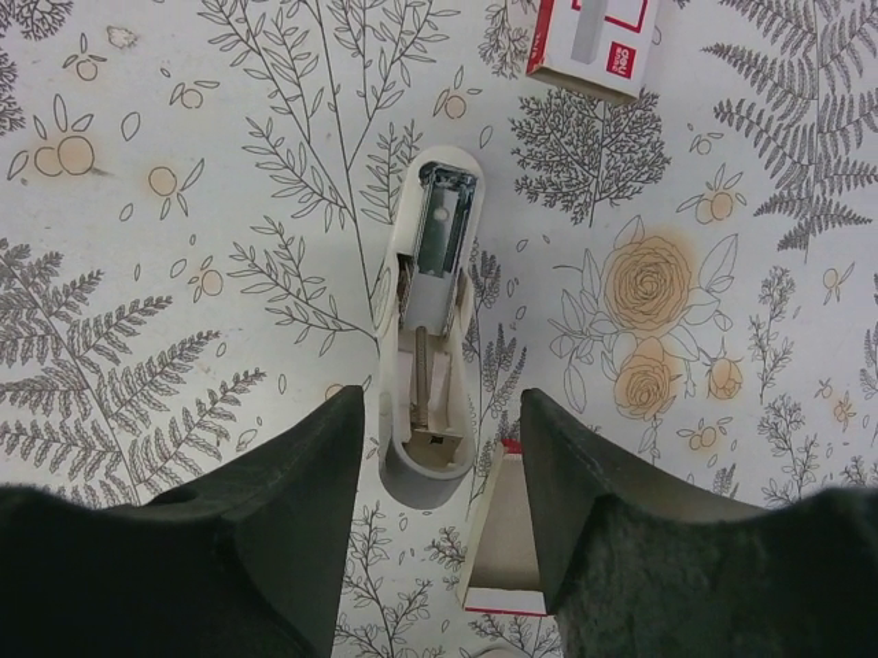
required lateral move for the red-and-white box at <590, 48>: right
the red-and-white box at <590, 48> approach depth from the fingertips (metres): 0.104
